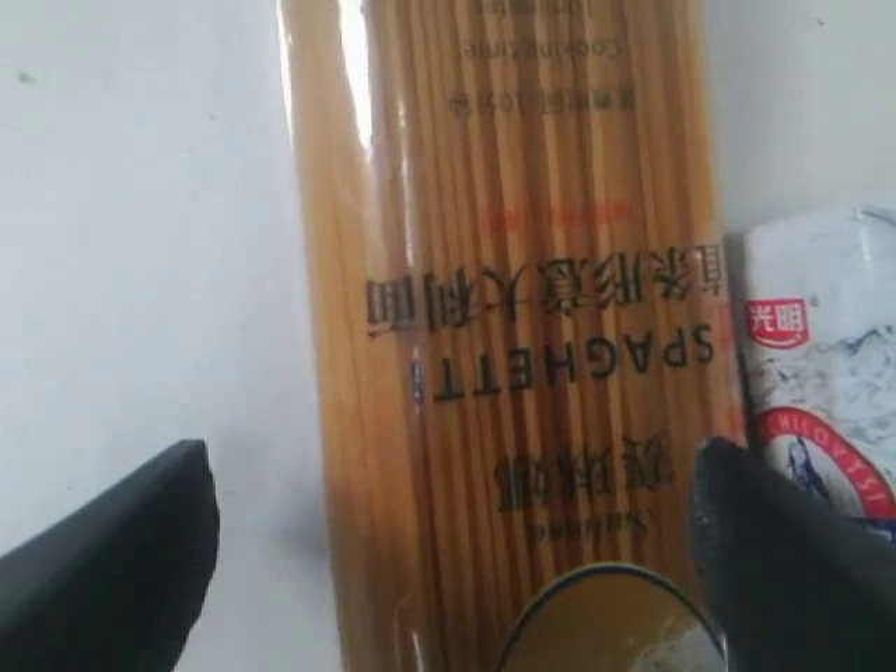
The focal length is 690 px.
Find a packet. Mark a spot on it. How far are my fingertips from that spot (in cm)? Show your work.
Where the fingertips would meet: at (456, 488), depth ≈ 12.0 cm
Packet: at (532, 280), depth ≈ 12.8 cm
Ahead = object depth − fingertip depth = 12.8 − 12.0 = 0.8 cm
Right of the fingertips ≈ 1.4 cm
Down from the fingertips ≈ -3.6 cm
Straight-line distance = √(ahead² + right² + down²) = √(0.8² + 1.4² + (-3.6)²) = 3.9 cm
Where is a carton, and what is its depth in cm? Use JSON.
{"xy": [826, 364], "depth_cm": 13.5}
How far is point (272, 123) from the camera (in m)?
0.14
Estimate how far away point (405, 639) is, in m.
0.12
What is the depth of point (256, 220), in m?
0.14
